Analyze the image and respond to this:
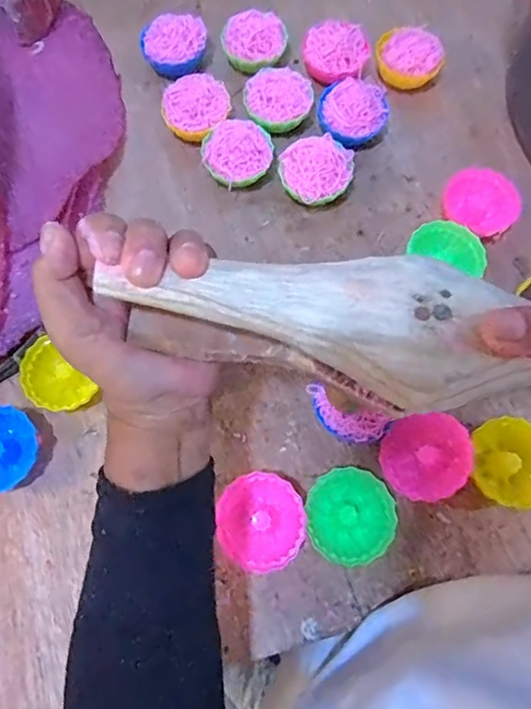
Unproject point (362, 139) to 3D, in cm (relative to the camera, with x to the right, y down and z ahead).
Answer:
(8.4, -18.7, 46.4)

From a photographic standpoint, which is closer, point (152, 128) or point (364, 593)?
point (364, 593)

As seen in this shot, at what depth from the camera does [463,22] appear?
541mm

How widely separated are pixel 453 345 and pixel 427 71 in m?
0.364

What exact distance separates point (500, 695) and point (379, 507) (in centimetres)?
14.6

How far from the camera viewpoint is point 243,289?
0.755ft

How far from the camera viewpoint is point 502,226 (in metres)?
0.451

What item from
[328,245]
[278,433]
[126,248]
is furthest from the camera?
[328,245]

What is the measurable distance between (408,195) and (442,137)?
0.247ft

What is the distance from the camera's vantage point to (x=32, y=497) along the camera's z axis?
1.281 ft

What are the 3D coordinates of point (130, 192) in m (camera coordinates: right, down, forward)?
(-0.120, -0.144, 0.465)

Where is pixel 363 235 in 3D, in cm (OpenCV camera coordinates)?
(8.3, -10.1, 45.7)

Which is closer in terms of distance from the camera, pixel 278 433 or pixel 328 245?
pixel 278 433

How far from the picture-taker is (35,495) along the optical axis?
1.282 feet

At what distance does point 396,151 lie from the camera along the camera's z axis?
1.611ft

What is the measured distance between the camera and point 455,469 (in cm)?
37.5

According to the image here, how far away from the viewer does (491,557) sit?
385 millimetres

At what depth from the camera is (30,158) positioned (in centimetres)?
45.2

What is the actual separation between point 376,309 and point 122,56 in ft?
1.420

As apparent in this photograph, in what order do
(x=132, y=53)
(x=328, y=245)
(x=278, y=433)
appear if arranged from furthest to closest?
(x=132, y=53)
(x=328, y=245)
(x=278, y=433)

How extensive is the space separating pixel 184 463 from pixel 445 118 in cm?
41.4

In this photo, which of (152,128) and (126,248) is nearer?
(126,248)

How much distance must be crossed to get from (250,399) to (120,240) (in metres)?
0.212
